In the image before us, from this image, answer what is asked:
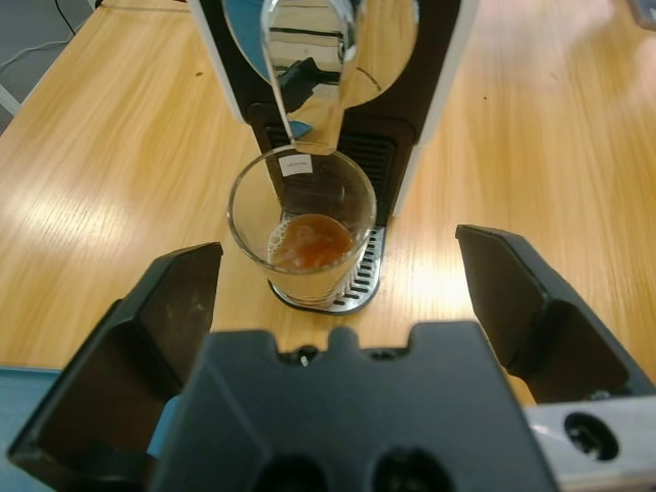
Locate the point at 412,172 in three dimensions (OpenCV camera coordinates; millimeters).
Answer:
(49, -59, 193)

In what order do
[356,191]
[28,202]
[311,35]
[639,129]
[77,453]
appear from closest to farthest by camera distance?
[77,453], [311,35], [356,191], [28,202], [639,129]

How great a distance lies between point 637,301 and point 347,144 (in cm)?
26.8

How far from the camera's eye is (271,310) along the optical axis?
239 mm

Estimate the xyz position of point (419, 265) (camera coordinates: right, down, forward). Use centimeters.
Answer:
(7.1, 0.0, 25.2)

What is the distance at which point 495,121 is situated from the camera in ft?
1.014

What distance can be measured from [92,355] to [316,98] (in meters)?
0.098

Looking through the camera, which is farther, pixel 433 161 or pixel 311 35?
pixel 433 161

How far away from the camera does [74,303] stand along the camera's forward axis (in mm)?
241

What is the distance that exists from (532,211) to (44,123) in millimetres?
494

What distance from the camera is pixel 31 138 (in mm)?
304

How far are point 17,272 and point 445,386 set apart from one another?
0.351 m

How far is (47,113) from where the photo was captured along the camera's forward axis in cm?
31.6

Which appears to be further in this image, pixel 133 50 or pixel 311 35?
pixel 133 50

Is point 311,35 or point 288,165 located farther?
point 288,165

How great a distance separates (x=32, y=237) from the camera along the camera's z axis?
26.3 cm

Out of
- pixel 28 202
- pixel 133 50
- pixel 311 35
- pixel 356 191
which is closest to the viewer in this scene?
pixel 311 35

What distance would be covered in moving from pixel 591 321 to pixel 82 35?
1.827 feet

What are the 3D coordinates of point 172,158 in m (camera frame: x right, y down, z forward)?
(-0.156, -0.103, 0.293)

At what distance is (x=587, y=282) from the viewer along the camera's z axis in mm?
247

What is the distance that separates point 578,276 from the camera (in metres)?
0.249

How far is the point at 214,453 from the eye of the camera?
0.042 metres

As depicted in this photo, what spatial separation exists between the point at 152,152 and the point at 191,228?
98mm
